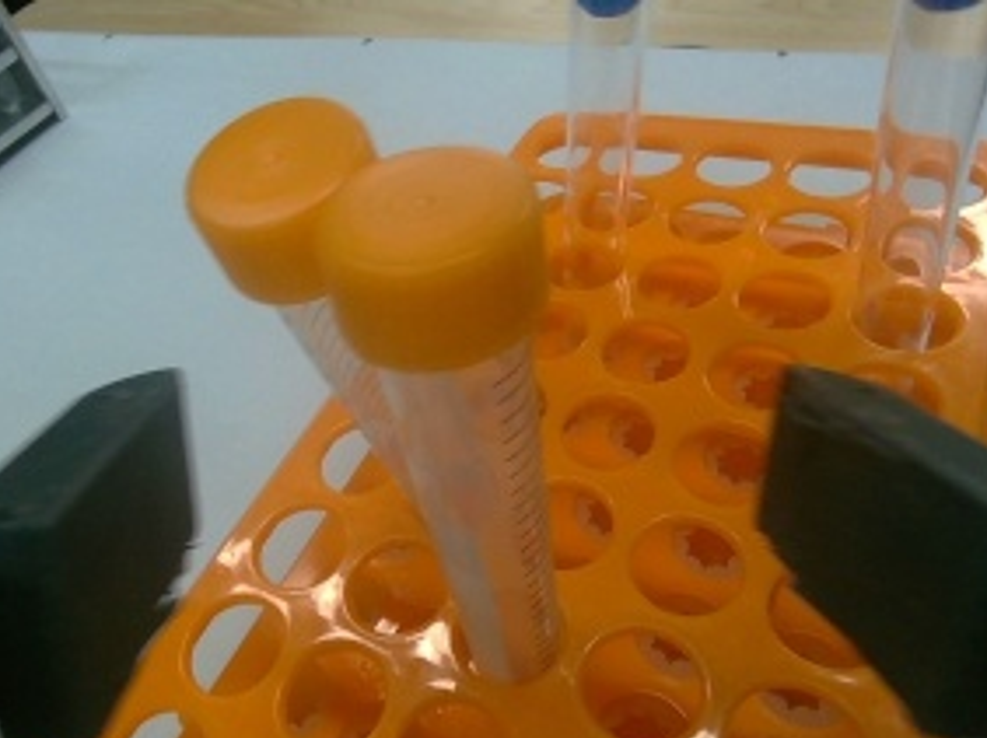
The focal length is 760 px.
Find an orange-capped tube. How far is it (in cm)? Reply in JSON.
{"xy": [432, 225], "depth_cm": 6.4}
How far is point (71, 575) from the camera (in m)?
0.065
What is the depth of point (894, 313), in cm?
14.7
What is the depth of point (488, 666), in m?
0.121
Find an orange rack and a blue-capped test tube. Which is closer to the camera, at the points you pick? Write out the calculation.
Orange rack: pixel (708, 725), depth ≈ 11.2 cm
Blue-capped test tube: pixel (894, 285), depth ≈ 14.4 cm
Depths: 11.2 < 14.4
Closer: orange rack
